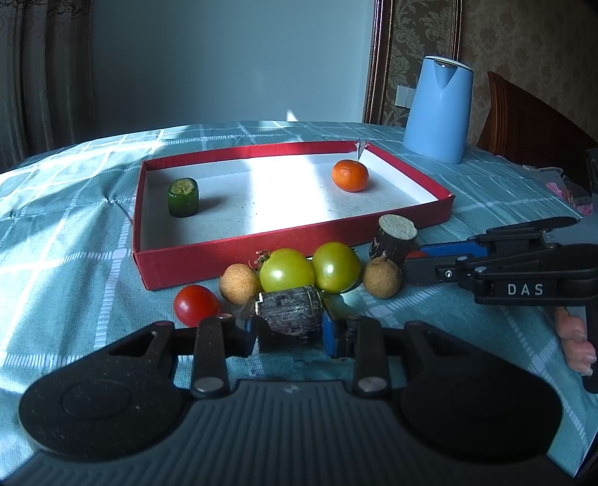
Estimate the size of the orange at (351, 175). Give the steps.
True size ≈ 4.3 cm
Edge pixels: (332, 172), (368, 179)
Apparent size = sqrt((368 - 332)^2 + (179 - 172)^2) = 37 px
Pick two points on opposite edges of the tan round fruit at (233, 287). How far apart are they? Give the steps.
True size ≈ 2.6 cm
Edge pixels: (223, 297), (254, 270)
Apparent size = sqrt((254 - 223)^2 + (297 - 270)^2) = 41 px
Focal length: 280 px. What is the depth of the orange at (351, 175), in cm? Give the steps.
Distance from the camera = focal length * true size / apparent size = 280 * 4.3 / 37 = 32.5 cm
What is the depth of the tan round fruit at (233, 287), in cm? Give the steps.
Distance from the camera = focal length * true size / apparent size = 280 * 2.6 / 41 = 17.8 cm
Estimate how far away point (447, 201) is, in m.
0.262
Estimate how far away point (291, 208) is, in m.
0.281
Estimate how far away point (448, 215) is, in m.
0.281
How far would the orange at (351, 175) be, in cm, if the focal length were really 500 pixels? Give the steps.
Distance from the camera = focal length * true size / apparent size = 500 * 4.3 / 37 = 58.1 cm
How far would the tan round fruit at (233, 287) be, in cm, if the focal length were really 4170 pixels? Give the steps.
Distance from the camera = focal length * true size / apparent size = 4170 * 2.6 / 41 = 264.4 cm
